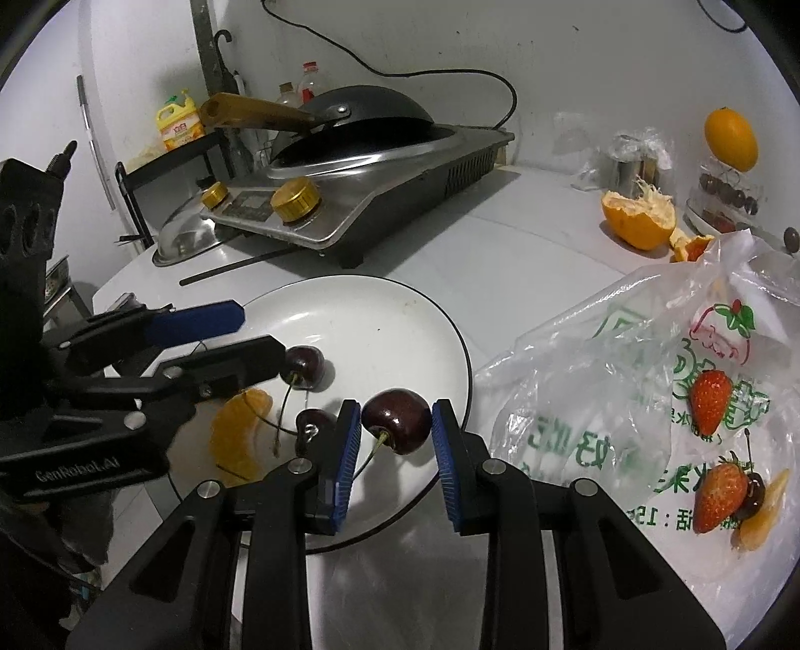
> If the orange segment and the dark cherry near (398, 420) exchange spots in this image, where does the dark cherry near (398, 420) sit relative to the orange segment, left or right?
left
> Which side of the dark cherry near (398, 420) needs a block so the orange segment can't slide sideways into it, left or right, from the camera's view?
left
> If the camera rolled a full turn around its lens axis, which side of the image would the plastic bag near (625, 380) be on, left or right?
right
